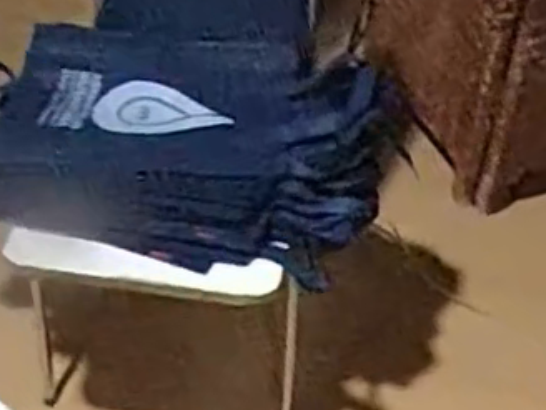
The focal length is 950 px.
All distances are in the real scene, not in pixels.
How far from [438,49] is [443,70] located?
0.07 meters

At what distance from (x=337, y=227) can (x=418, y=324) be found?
1.626ft

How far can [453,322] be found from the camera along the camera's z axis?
1.78 m

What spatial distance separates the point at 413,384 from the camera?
167.9cm

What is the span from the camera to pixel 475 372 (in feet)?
5.64

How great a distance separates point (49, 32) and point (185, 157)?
375 millimetres

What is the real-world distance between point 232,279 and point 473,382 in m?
0.64

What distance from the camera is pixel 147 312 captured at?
131.2 centimetres

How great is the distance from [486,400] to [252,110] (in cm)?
69.2

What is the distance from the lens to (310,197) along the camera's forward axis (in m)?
1.30

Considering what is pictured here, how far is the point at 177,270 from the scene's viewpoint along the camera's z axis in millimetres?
1268

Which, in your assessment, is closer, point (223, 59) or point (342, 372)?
point (223, 59)

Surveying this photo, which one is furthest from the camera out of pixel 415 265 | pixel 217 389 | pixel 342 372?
pixel 415 265

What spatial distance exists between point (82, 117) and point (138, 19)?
0.17 meters

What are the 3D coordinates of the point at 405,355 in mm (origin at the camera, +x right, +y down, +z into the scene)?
(237, 270, 1696)

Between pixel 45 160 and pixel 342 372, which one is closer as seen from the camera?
pixel 45 160

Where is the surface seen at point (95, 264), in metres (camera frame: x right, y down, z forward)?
(-0.239, 0.079, 1.264)

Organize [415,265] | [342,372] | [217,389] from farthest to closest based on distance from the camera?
[415,265], [342,372], [217,389]

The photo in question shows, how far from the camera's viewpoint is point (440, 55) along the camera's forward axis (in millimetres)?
1870

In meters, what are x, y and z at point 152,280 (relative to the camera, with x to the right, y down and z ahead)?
(-0.162, 0.102, 1.263)

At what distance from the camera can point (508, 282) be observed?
189.2 centimetres

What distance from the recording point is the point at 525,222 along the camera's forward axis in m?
1.97

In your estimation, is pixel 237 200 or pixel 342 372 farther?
pixel 342 372
